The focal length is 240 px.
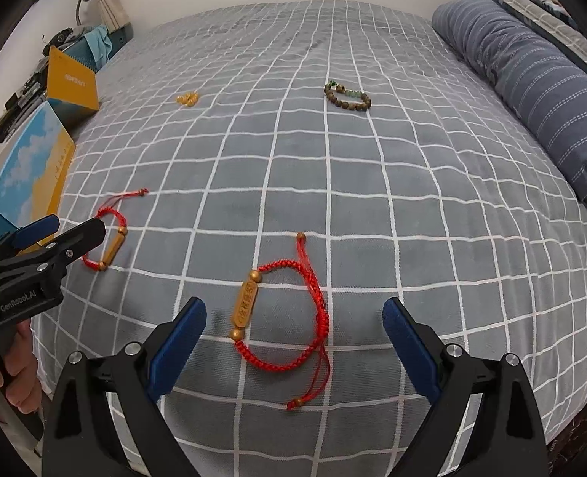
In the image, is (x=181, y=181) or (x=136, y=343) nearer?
(x=136, y=343)

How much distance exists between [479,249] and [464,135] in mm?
163

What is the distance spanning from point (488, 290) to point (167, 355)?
0.21 metres

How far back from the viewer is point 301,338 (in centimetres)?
12.8

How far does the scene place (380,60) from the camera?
35.5 cm

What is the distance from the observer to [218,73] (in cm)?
32.8

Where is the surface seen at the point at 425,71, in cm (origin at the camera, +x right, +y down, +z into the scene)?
(27.6, -35.1, 34.0)

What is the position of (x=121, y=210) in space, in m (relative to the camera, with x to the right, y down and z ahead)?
(-0.165, -0.026, 0.179)

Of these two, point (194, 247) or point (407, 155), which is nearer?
point (194, 247)

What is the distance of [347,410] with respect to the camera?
0.11m

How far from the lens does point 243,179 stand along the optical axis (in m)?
0.18

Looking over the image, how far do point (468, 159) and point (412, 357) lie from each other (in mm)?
230

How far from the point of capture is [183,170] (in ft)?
0.64

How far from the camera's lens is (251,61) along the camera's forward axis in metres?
0.35

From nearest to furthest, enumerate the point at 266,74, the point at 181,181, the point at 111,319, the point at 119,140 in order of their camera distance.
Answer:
1. the point at 111,319
2. the point at 181,181
3. the point at 119,140
4. the point at 266,74

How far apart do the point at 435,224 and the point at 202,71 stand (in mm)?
468

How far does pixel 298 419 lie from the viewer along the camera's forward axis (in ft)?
0.34

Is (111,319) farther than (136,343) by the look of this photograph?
Yes

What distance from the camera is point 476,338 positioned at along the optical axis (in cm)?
11.6

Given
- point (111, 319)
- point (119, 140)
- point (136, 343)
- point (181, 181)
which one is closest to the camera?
point (136, 343)

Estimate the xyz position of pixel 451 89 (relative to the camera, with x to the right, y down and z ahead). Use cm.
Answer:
(29.6, -28.1, 29.9)

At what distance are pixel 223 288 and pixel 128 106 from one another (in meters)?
0.41

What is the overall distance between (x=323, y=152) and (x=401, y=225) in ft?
0.30
